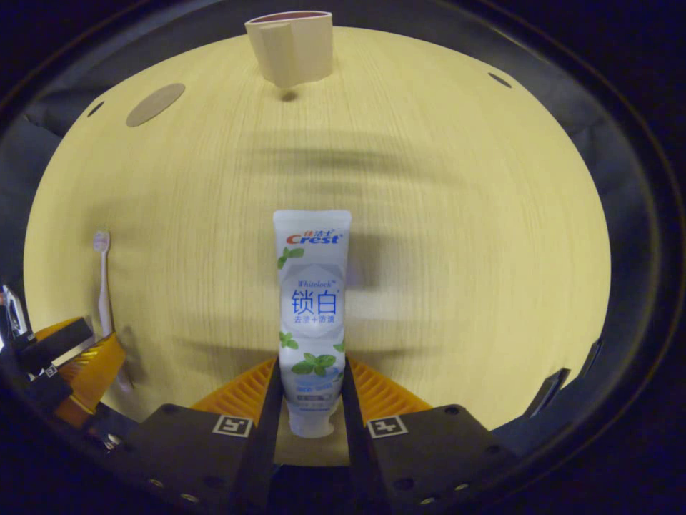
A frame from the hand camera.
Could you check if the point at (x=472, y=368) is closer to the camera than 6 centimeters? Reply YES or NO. NO
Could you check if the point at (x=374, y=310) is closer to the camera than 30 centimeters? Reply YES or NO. YES
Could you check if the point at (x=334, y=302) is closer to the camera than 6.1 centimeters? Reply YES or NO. NO
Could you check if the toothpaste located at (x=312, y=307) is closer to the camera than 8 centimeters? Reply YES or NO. NO
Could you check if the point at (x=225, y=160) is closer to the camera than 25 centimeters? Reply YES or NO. YES
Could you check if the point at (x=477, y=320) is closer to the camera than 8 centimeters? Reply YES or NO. NO
